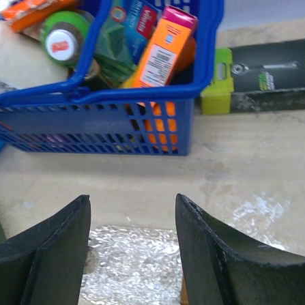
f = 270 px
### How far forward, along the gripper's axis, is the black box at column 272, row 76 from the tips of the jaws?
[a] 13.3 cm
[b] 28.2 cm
b

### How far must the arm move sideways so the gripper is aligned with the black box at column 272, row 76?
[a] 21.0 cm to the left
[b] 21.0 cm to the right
b

